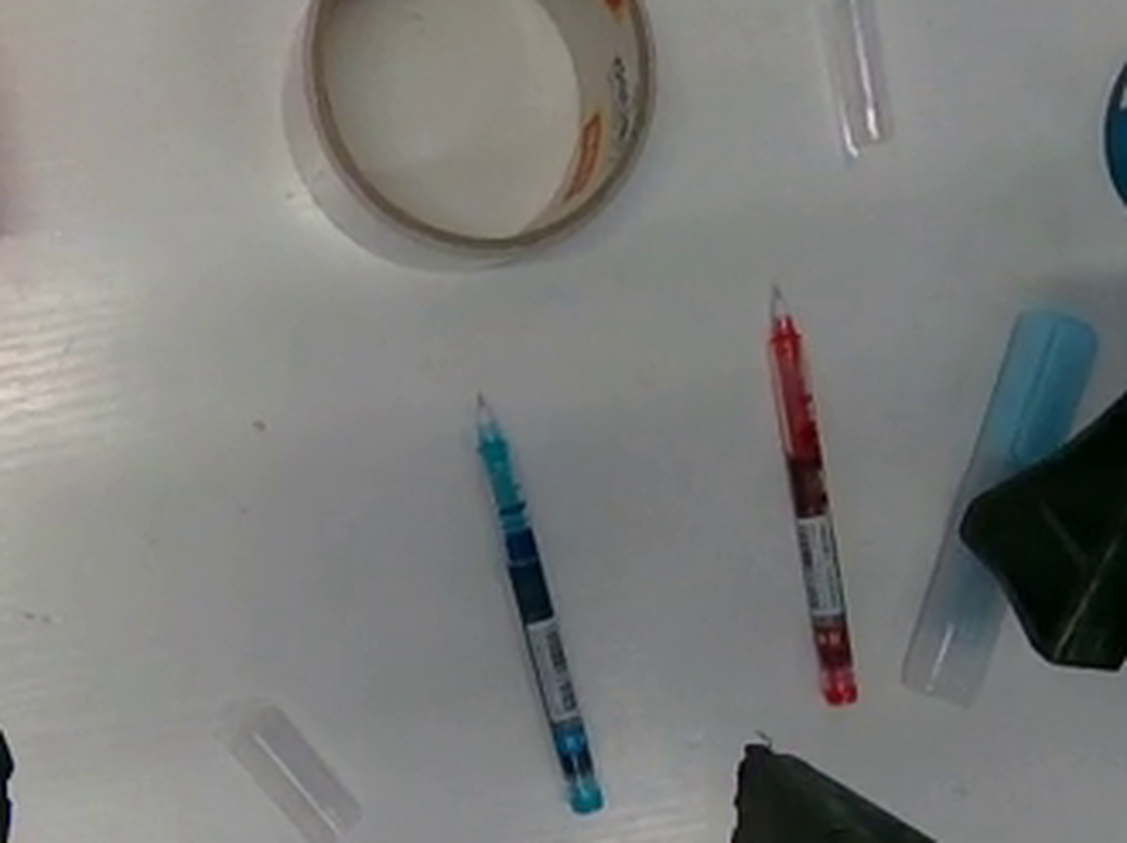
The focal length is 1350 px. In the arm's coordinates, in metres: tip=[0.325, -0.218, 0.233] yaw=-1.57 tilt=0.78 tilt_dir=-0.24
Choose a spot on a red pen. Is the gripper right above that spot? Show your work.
Red pen: at (794, 383)
Spot straight below the gripper: (210, 580)
Gap right in the picture: about 0.165 m
Gap up in the picture: about 0.054 m
Picture right, in the arm's axes = (cos(yaw), sin(yaw)) = (cos(-1.57), sin(-1.57)) = (0.001, -1.000)
Picture up, in the arm's axes = (-sin(yaw), cos(yaw)) = (1.000, 0.001)
Move = gap right * picture right + gap up * picture up = 0.165 * (0.001, -1.000) + 0.054 * (1.000, 0.001) = (0.054, -0.165) m
Goal = tip + move = (0.325, -0.218) + (0.054, -0.165) = (0.379, -0.383) m
Distance to move = sqrt(0.054^2 + (-0.165)^2) = 0.174 m
Lined up (within 0.02 m)? 0.174 >= 0.02, so no
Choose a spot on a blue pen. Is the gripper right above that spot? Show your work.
Blue pen: at (541, 633)
Spot straight below the gripper: (210, 580)
Gap right in the picture: about 0.091 m
Gap up in the picture: about -0.015 m
Picture right, in the arm's axes = (cos(yaw), sin(yaw)) = (cos(-1.57), sin(-1.57)) = (0.001, -1.000)
Picture up, in the arm's axes = (-sin(yaw), cos(yaw)) = (1.000, 0.001)
Move = gap right * picture right + gap up * picture up = 0.091 * (0.001, -1.000) + (-0.015) * (1.000, 0.001) = (-0.015, -0.091) m
Goal = tip + move = (0.325, -0.218) + (-0.015, -0.091) = (0.310, -0.309) m
Distance to move = sqrt((-0.015)^2 + (-0.091)^2) = 0.092 m
Lined up (within 0.02 m)? 0.092 >= 0.02, so no
